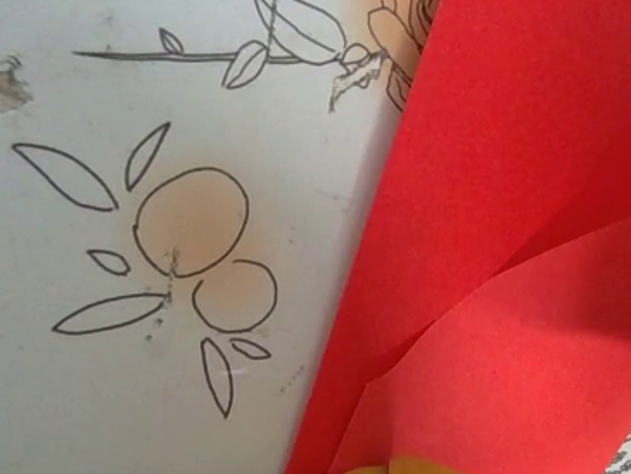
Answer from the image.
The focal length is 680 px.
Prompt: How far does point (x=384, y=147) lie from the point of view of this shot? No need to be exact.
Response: Approximately 8 cm.

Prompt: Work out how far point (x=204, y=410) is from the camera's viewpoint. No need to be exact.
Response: The camera is 8 cm from point (x=204, y=410).

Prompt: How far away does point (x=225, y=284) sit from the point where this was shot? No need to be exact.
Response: I'd estimate 8 cm.

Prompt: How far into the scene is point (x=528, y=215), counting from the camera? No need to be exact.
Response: 9 cm from the camera.

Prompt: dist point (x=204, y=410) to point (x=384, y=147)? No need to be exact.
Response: I get 4 cm.

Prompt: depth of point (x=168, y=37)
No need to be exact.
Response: About 7 cm.

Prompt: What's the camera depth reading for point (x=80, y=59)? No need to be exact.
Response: Depth: 7 cm.

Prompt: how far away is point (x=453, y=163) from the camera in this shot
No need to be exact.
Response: I'd say 9 cm.

